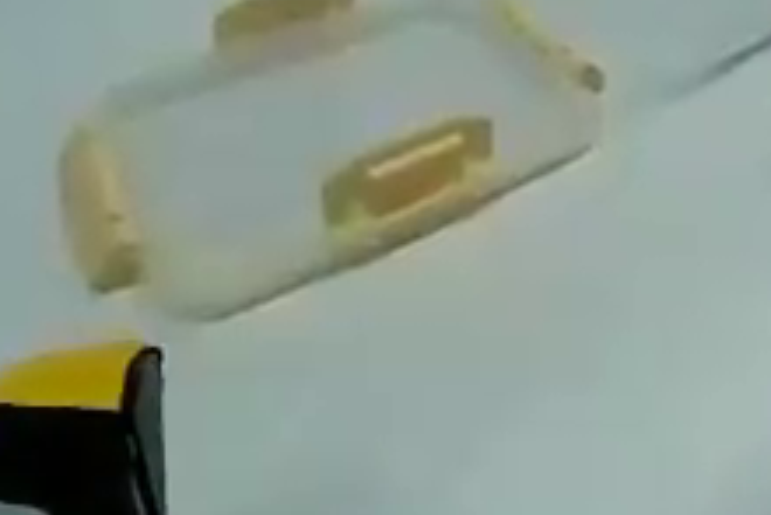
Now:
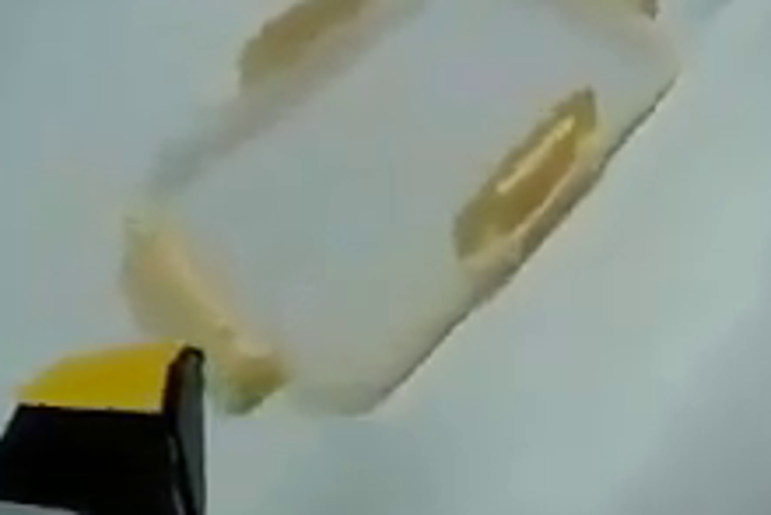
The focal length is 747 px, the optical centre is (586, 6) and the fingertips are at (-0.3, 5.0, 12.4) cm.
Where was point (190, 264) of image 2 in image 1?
[113, 172]
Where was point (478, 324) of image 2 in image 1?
[332, 286]
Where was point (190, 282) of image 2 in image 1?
[108, 183]
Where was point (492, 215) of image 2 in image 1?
[360, 193]
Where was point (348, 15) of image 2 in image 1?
[318, 13]
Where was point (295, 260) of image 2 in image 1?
[198, 191]
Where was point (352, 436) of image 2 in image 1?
[181, 337]
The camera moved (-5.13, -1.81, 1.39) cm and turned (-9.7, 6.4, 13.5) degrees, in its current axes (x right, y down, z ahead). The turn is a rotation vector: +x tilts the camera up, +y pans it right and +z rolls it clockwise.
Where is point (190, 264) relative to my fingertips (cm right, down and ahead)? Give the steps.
Match in image 1: (113, 172)
Lens distortion: too large to triangulate
Depth: about 18.9 cm
Right of the camera: about -11.7 cm
Down from the camera: about 7.6 cm
Offset = (right, down, depth) - fingertips = (-11.7, 7.6, 18.9) - (-0.3, 5.0, 12.4) = (-11.4, 2.6, 6.5) cm
If I closed now, would that point be between the fingertips? no
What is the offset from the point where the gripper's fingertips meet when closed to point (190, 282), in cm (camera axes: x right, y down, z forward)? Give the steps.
Match in image 1: (108, 183)
Lens distortion: too large to triangulate
Depth: about 18.0 cm
Right of the camera: about -11.2 cm
Down from the camera: about 7.8 cm
Offset = (right, down, depth) - fingertips = (-11.2, 7.8, 18.0) - (-0.3, 5.0, 12.4) = (-10.9, 2.8, 5.6) cm
If I closed now, would that point be between the fingertips? no
